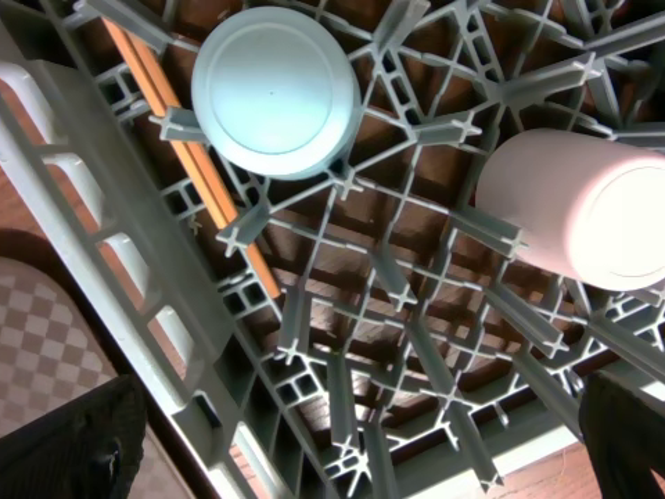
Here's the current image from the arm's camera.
1. Could you work out the distance between the whitish cup at pixel <592, 208> and the light-blue cup at pixel <276, 94>? Answer in a sentence.
The Euclidean distance from the whitish cup at pixel <592, 208> to the light-blue cup at pixel <276, 94> measures 4.9 inches.
2. Could you estimate how far the light-blue cup at pixel <276, 94> is from the camera? Answer in a sentence.
From the viewpoint of this photo, the light-blue cup at pixel <276, 94> is 6.1 inches away.
3. Find the distance between point <639, 266> and point <202, 465>. Answer in a sentence.
The direct distance between point <639, 266> and point <202, 465> works out to 7.9 inches.
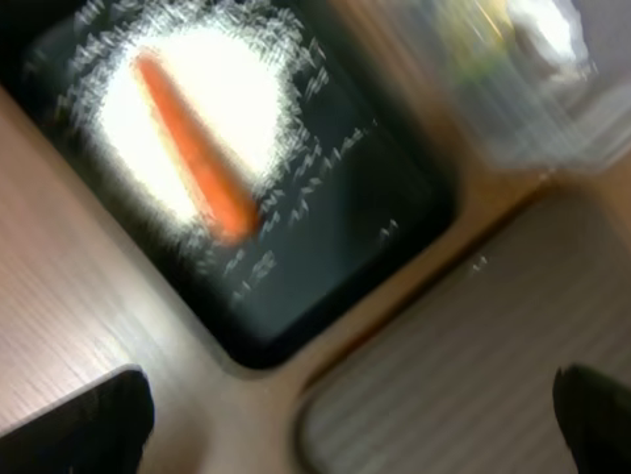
4. Could you work out the distance between the black tray at pixel <360, 199> and the orange carrot at pixel <191, 152>? Answer in a sentence.
The Euclidean distance from the black tray at pixel <360, 199> to the orange carrot at pixel <191, 152> measures 4.7 inches.
5. Could you estimate how far the orange carrot at pixel <191, 152> is from the camera? Answer in a sentence.
From the viewpoint of this photo, the orange carrot at pixel <191, 152> is 10.9 inches away.
6. Find the distance between point <324, 84> and point <455, 186>. Answer in a sentence.
The direct distance between point <324, 84> and point <455, 186> works out to 4.8 inches.
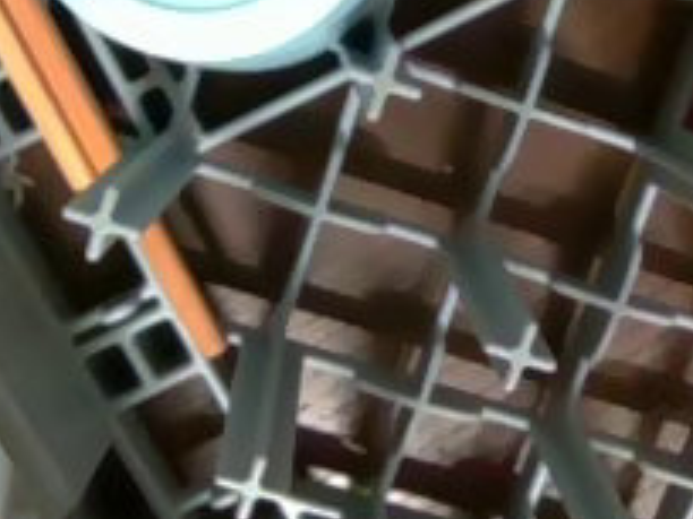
7. Could you work out the distance between point <436, 188> and point <501, 340>? Tell me briefly.
The Euclidean distance from point <436, 188> to point <501, 340> measures 2.9 inches.
8. Could you estimate how far point <212, 283> is from the camera? Answer in a sentence.
From the viewpoint of this photo, point <212, 283> is 10.9 inches away.
9. Find the distance between point <127, 140> and point <358, 446>. Answer in a sentence.
The direct distance between point <127, 140> and point <358, 446> works out to 3.9 inches.
